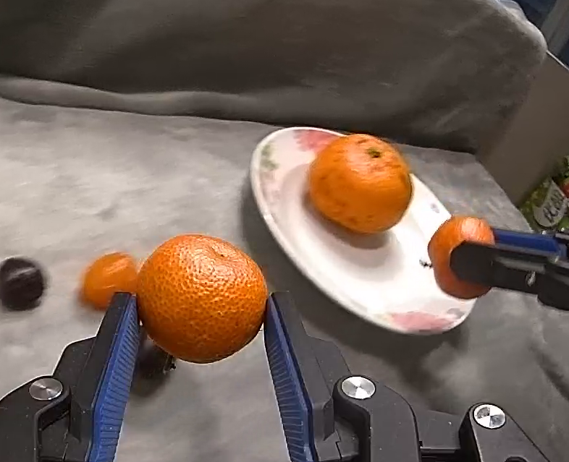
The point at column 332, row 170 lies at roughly 11.1 inches from the camera.
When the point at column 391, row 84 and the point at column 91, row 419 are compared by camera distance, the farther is the point at column 391, row 84.
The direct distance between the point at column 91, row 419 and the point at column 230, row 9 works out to 10.9 inches.
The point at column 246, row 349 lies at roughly 8.3 inches from the camera.
